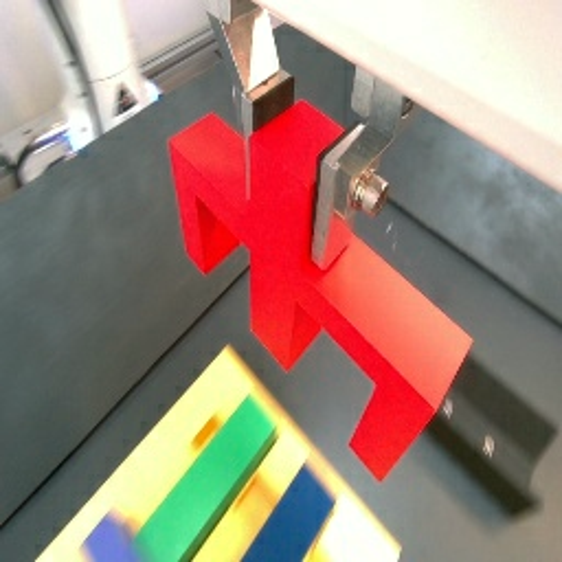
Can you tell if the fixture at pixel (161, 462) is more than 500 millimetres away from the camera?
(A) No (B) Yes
A
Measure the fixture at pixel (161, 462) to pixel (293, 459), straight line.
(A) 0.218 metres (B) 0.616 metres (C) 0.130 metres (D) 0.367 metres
C
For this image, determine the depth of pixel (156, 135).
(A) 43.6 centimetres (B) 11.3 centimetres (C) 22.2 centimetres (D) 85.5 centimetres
A
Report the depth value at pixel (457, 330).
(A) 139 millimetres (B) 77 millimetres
A
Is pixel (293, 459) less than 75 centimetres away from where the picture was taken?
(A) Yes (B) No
A
